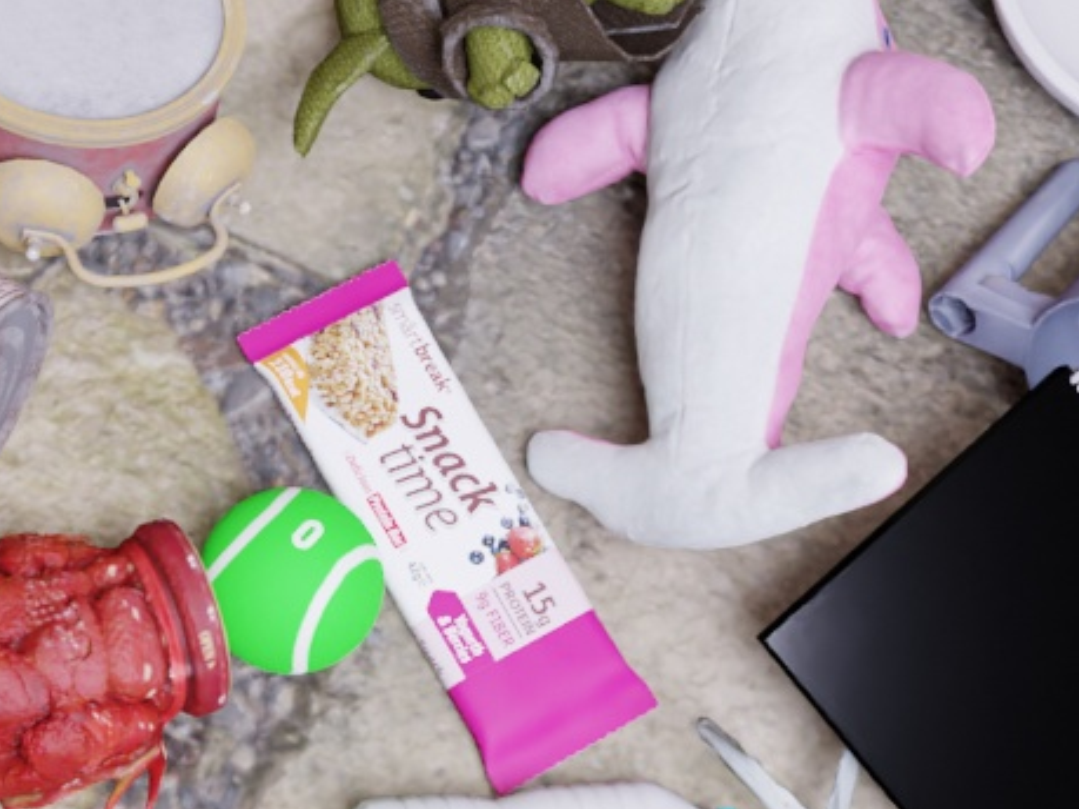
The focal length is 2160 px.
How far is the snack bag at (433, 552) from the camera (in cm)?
79.4
